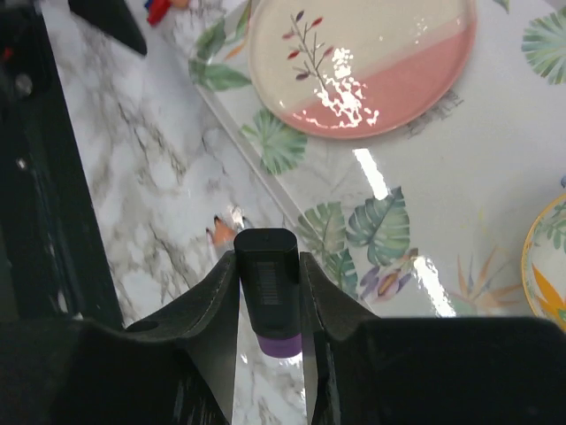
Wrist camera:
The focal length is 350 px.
If I'm looking through this camera, how far away is the spot at [539, 13]? No need to be exact.
Answer:
30 cm
From the camera's point of view, which is nearer: the spot at [37, 34] or the spot at [400, 59]?
Answer:
the spot at [400, 59]
Distance from the spot at [203, 367] to the spot at [37, 34]? No need to be exact.
Answer:
54 cm
